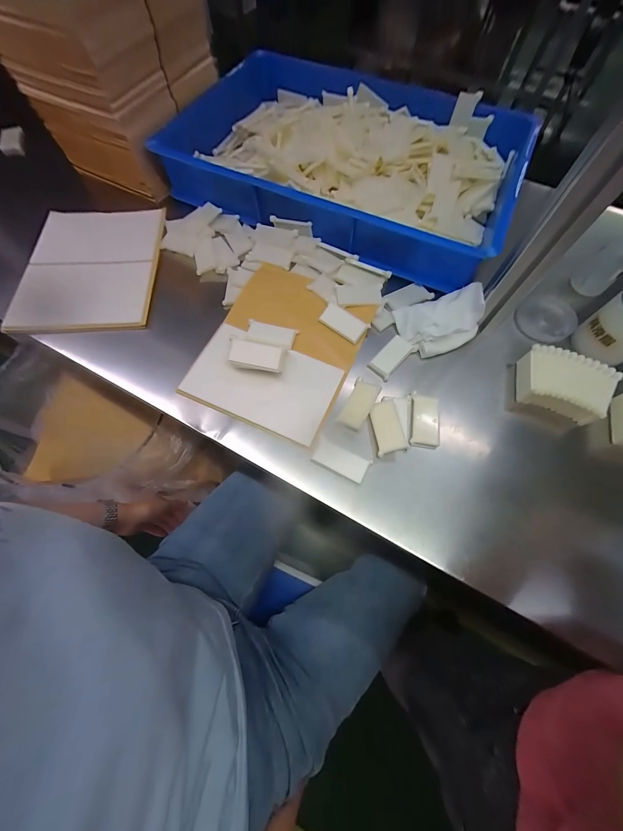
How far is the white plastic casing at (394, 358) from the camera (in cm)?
44.7
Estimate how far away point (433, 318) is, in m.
0.432
